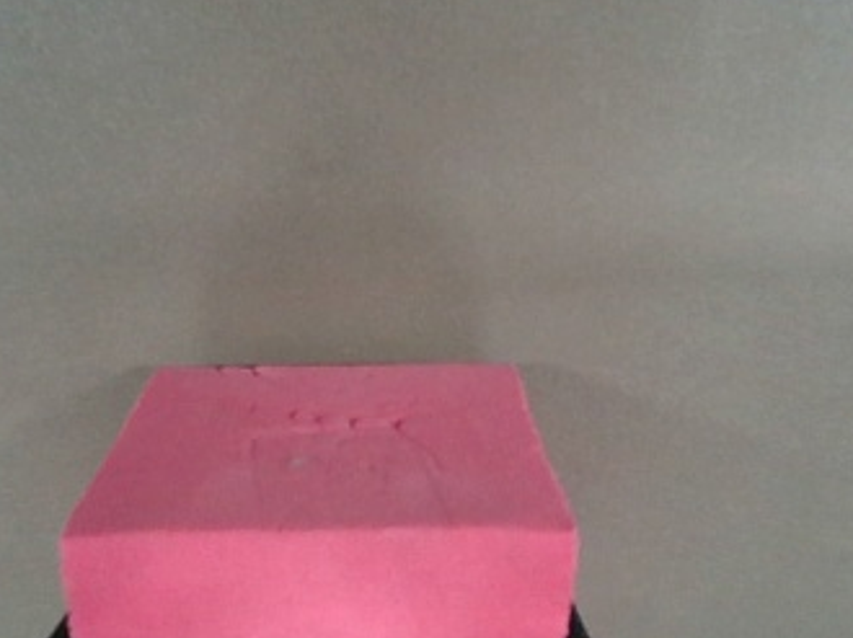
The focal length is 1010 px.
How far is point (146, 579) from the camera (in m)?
0.11
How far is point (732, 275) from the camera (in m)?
0.18
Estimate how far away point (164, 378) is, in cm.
16.2
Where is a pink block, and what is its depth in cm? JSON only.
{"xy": [319, 561], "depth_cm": 11.3}
